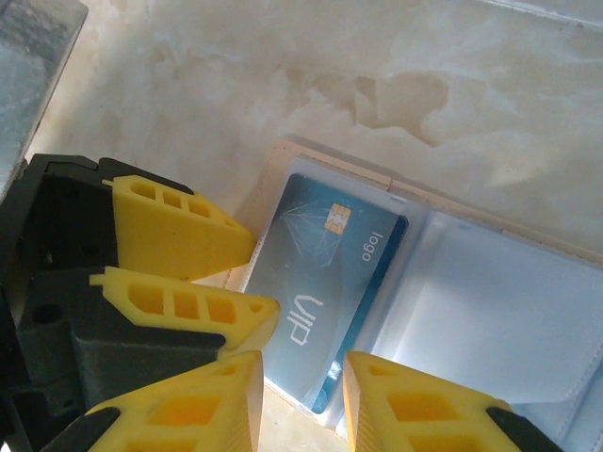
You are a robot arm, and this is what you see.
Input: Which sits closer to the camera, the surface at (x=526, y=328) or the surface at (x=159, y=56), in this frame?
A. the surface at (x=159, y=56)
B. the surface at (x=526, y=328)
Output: B
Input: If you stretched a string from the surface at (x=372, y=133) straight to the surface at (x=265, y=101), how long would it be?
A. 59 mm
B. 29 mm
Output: A
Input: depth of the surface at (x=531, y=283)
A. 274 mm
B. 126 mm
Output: B
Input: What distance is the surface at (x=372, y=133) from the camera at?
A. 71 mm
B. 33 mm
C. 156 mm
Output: C
